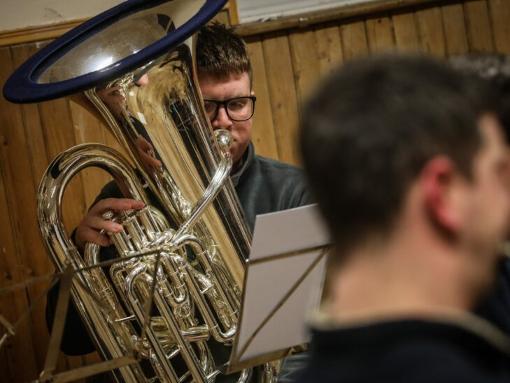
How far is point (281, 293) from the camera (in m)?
3.56
